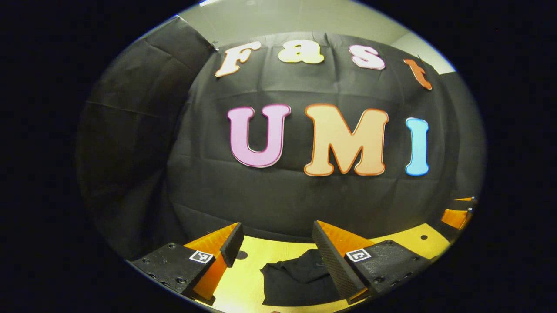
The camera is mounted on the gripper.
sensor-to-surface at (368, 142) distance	42.9 centimetres
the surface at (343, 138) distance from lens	45.2 centimetres
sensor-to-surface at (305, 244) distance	44.4 centimetres
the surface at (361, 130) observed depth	43.3 centimetres
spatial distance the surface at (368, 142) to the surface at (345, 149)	10.2 centimetres
